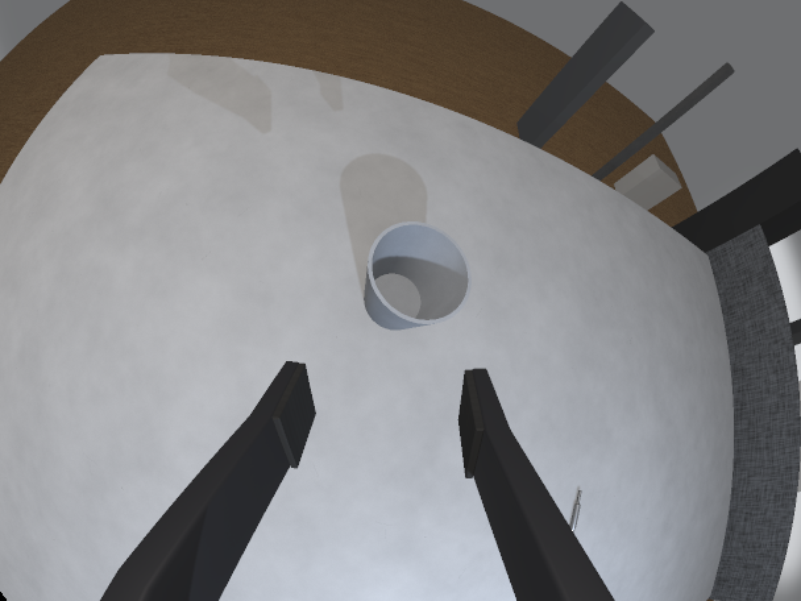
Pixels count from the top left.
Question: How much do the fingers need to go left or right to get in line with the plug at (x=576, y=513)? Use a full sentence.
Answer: Laterally, the plug at (x=576, y=513) lies away from the gripper tips by 19.1 cm right.

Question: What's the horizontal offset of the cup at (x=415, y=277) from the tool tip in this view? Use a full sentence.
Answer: Measured left/right from the fingertips, the cup at (x=415, y=277) sits 0.8 cm right.

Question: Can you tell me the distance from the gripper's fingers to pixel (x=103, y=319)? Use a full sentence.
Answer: Measured at the fingertips, my distance to pixel (x=103, y=319) is 28.6 cm.

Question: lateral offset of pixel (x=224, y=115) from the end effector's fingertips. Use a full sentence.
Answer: To be in line with pixel (x=224, y=115), the fingertips should slide 22.2 cm left.

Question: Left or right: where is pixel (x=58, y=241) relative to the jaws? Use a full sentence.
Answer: With respect to the fingers, pixel (x=58, y=241) is located on the left.

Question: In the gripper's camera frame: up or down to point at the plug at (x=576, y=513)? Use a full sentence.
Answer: Judging by the wrist camera, the tool tip reaches alignment with the plug at (x=576, y=513) by moving down.

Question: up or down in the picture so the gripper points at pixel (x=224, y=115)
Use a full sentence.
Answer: In the camera picture, the vertical way to aim at pixel (x=224, y=115) is up.

